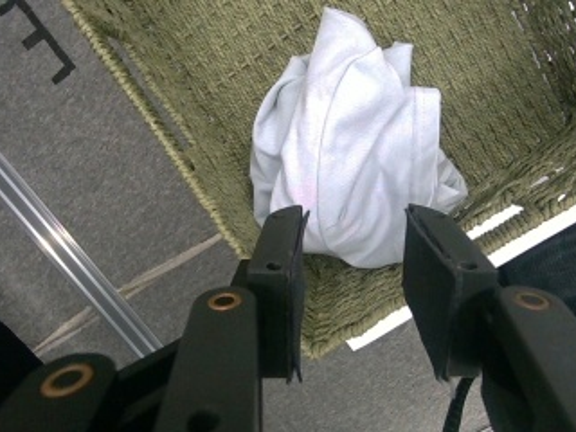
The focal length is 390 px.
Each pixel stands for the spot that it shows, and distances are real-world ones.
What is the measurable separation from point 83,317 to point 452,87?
116.3cm

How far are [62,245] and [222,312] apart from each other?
1.19 m

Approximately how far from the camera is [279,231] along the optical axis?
94mm

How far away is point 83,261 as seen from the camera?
110.9cm

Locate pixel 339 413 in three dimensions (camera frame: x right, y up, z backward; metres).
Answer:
(0.160, -0.611, -1.197)

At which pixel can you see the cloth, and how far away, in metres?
(353,134), 0.248 metres

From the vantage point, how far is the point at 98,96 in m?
1.00

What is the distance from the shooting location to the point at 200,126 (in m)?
0.30

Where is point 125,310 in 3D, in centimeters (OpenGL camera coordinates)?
(-45.6, -26.6, -113.1)

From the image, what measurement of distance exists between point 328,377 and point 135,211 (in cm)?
73.2

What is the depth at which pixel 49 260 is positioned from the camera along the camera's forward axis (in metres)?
1.11

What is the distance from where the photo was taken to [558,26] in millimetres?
259

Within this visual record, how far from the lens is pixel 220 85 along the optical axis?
0.33 m

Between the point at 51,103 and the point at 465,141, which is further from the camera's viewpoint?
the point at 51,103

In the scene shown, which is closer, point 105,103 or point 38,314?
point 105,103

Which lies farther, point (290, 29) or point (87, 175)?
point (87, 175)

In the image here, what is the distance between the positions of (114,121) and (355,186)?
3.010 ft

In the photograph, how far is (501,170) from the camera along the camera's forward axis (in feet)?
1.03
